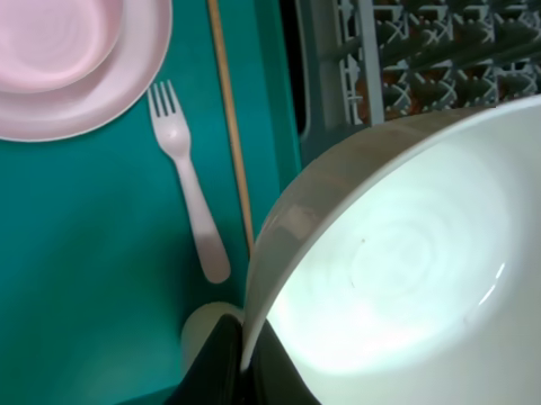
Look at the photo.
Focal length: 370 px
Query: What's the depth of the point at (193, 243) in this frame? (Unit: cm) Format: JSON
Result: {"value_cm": 28.6}
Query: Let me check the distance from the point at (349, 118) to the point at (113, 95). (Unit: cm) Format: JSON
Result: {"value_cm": 16.4}
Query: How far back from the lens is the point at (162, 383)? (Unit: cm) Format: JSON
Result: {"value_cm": 28.4}
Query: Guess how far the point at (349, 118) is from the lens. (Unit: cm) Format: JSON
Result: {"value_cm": 24.9}
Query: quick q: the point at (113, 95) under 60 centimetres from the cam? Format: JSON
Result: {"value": true}
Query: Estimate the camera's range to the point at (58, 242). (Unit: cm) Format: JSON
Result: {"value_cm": 25.0}
